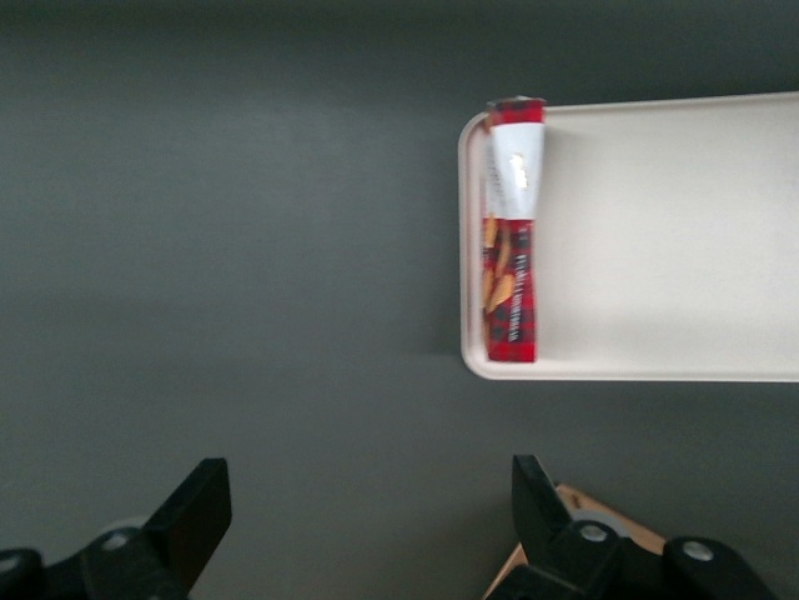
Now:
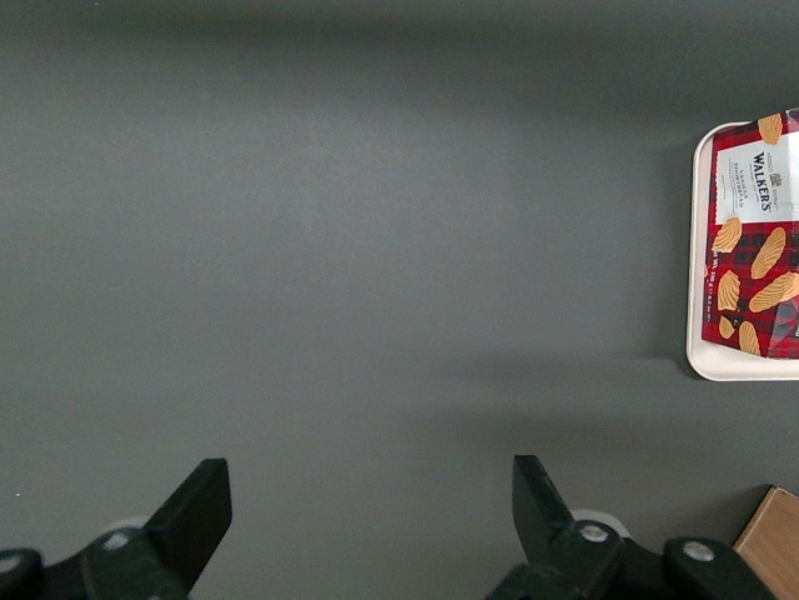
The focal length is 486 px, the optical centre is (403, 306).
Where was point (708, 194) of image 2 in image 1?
[479, 185]
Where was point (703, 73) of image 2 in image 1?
[472, 56]
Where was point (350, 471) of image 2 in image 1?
[155, 453]
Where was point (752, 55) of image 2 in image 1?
[520, 38]
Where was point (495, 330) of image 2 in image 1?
[278, 321]
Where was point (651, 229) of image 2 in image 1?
[425, 221]
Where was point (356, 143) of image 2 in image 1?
[136, 132]
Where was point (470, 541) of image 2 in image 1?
[269, 524]
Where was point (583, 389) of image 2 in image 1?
[366, 382]
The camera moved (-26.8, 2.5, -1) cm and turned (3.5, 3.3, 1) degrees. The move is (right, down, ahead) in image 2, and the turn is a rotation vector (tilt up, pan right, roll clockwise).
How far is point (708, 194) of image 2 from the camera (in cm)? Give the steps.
Match in image 1: (479, 185)
Lens distortion: small
Corrected for the turn = (479, 185) rotated by (-3.5, -3.3, -1) degrees = (448, 216)
Disparity in x = 448 - 708 = -260 px
Pixels from centre = 448 - 403 = 45 px
Depth = (focal length · move right - pixels from centre · move ahead) / disparity = (486 · (-26.8) - 45 · (-1)) / (-260) = (-13024.8 - (-45)) / (-260) = -12979.8 / (-260) = 49.9 cm
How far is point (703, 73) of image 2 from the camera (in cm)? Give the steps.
Match in image 1: (472, 56)
Lens distortion: small
Corrected for the turn = (472, 56) rotated by (-3.5, -3.3, -1) degrees = (438, 93)
Disparity in x = 438 - 703 = -265 px
Pixels from centre = 438 - 403 = 35 px
Depth = (focal length · move right - pixels from centre · move ahead) / disparity = (486 · (-26.8) - 35 · (-1)) / (-265) = (-13024.8 - (-35)) / (-265) = -12989.8 / (-265) = 49.0 cm
